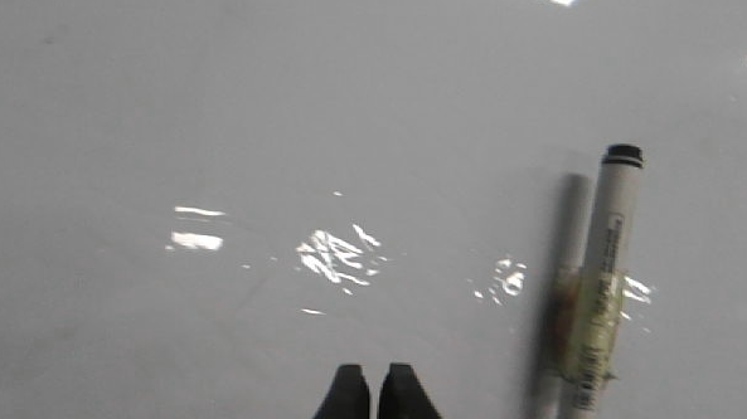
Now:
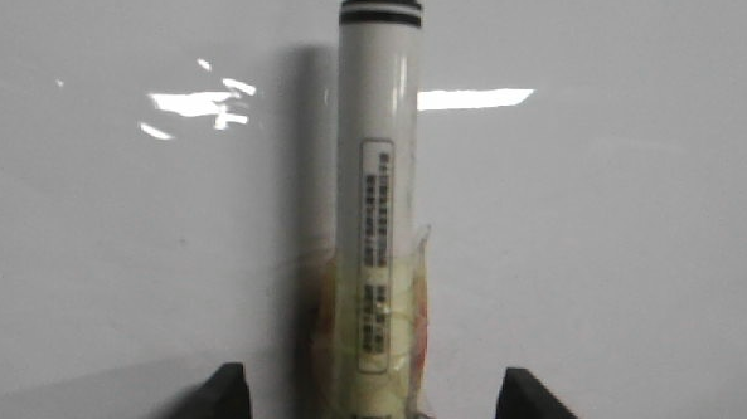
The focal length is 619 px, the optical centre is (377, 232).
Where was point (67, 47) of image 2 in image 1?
[485, 159]
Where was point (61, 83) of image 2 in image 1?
[480, 173]
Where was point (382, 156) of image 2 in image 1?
[617, 221]
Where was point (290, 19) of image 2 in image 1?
[569, 161]
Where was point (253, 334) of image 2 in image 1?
[527, 306]
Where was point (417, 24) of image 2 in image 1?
[640, 167]
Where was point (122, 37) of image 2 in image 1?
[505, 158]
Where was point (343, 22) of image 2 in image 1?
[604, 163]
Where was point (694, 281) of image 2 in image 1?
out of view
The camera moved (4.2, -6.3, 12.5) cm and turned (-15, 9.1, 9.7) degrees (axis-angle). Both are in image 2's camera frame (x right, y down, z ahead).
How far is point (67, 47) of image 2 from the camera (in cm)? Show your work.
Match in image 1: (485, 159)
Lens distortion: small
Corrected for the turn = (485, 159) rotated by (15, -9.1, -9.7) degrees = (361, -22)
Shift in x = 361 - 67 = 294 px
Pixels from centre = 361 - 377 = -16 px
Depth = (focal length * move right - pixels from centre * move ahead) / shift = (619 * 4.2 - (-16) * 12.5) / 294 = (2599.8 - (-200)) / 294 = 2799.8 / 294 = 9.5 cm
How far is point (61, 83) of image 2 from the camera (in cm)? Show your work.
Match in image 1: (480, 173)
Lens distortion: small
Corrected for the turn = (480, 173) rotated by (15, -9.1, -9.7) degrees = (358, -6)
Shift in x = 358 - 61 = 297 px
Pixels from centre = 358 - 377 = -19 px
Depth = (focal length * move right - pixels from centre * move ahead) / shift = (619 * 4.2 - (-19) * 12.5) / 297 = (2599.8 - (-237.5)) / 297 = 2837.3 / 297 = 9.6 cm
